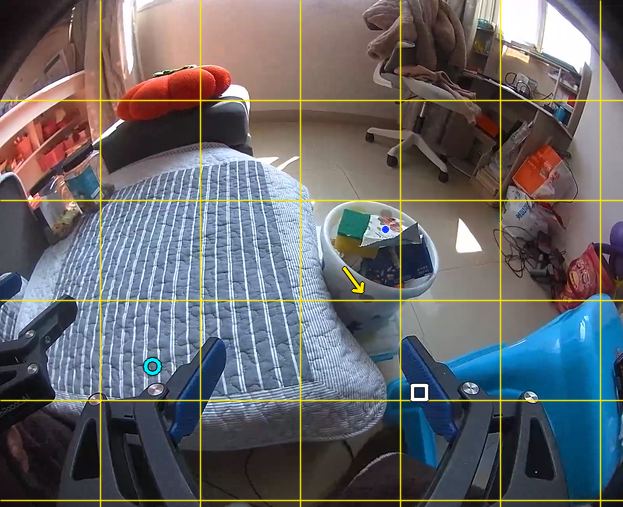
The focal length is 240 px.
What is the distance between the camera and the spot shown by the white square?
0.084 m
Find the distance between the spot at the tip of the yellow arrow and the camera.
0.306 m
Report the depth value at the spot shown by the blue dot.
0.320 m
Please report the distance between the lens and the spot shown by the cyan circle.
0.234 m
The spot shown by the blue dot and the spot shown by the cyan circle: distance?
0.360 m
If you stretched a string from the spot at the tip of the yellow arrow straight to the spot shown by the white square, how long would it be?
0.224 m
